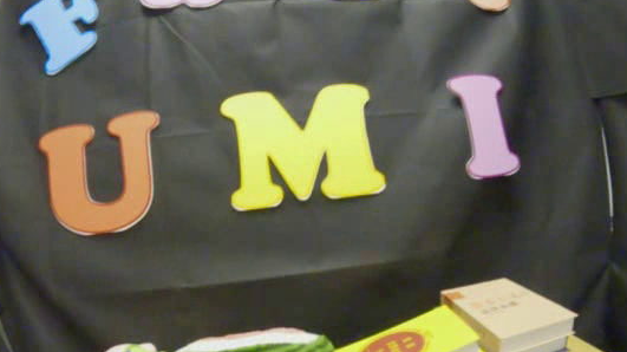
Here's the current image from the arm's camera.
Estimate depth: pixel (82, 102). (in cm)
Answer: 93.0
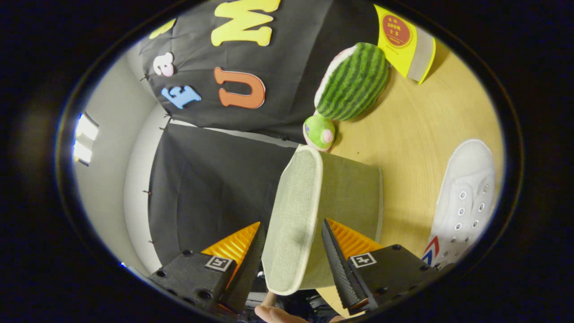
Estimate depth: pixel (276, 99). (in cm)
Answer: 71.2
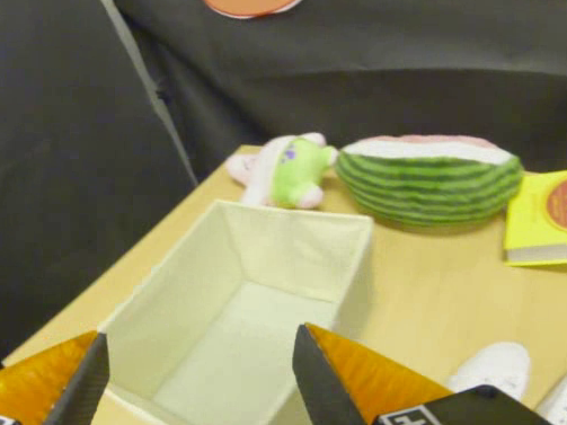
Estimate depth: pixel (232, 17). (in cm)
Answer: 75.5
